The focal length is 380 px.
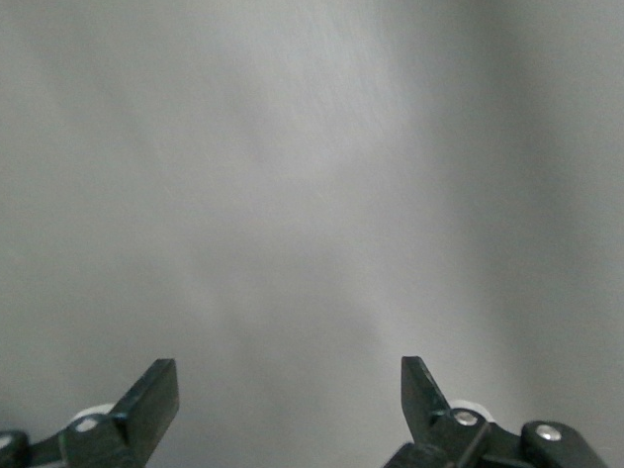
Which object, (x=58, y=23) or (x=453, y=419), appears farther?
(x=58, y=23)

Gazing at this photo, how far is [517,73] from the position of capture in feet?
1.039

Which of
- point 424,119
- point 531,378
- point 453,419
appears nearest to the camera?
point 453,419

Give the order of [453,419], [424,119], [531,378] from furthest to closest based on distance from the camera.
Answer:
[531,378] > [424,119] > [453,419]

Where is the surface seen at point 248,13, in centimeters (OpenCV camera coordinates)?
(-5.3, -18.5, 32.2)

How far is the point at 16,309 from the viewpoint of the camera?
1.190ft

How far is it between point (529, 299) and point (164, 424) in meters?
0.320

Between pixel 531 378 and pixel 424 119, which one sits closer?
pixel 424 119

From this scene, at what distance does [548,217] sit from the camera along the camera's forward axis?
33.0 centimetres

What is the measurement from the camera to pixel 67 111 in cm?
33.8

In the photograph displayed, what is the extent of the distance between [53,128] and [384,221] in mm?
305

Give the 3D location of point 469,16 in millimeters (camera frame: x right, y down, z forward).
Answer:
(129, -179, 313)

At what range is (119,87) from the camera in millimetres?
334

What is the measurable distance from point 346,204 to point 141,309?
0.214 m

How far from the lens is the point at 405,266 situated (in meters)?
0.342

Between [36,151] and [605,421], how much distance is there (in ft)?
1.891

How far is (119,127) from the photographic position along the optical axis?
338 mm

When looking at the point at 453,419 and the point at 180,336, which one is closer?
the point at 453,419

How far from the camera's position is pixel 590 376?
0.346 m

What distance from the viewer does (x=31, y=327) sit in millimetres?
364

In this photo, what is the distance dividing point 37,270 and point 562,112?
1.603ft

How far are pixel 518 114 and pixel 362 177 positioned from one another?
0.141m

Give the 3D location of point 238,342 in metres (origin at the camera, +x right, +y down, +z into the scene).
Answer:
(-0.068, 0.102, 0.358)
